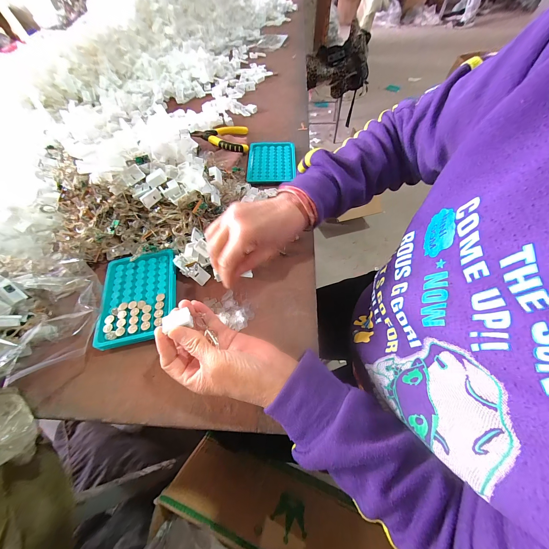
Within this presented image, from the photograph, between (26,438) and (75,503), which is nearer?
(26,438)

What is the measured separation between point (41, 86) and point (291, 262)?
780mm

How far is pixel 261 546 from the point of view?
0.370 metres

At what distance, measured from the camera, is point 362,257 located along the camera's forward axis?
126.6 centimetres

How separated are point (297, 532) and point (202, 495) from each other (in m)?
0.172

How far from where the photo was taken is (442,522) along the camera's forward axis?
0.180m

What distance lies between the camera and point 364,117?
7.033 feet

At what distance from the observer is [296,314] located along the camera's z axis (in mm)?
309

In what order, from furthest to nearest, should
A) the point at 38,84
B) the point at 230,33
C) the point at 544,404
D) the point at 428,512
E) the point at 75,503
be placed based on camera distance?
the point at 230,33 > the point at 38,84 > the point at 75,503 > the point at 428,512 > the point at 544,404

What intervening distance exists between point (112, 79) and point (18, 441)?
0.836 metres

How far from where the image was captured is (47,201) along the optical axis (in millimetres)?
422

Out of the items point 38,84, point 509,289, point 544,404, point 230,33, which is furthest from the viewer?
point 230,33

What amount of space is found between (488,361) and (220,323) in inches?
9.20

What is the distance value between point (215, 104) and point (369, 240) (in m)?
0.956

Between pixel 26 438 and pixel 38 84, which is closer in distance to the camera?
pixel 26 438

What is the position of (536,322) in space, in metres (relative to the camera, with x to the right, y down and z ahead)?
(0.159, 0.029, 0.142)

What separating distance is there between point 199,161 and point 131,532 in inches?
30.27

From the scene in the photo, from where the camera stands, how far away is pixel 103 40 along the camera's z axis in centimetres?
63.1

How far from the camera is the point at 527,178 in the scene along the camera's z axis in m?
0.151

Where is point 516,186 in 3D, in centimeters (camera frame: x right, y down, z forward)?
(16.2, -5.9, 15.7)

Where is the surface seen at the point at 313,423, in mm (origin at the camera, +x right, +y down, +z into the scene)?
(35, 133, 209)

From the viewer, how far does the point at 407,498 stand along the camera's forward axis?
18.7 centimetres

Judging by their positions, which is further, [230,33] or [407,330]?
[230,33]
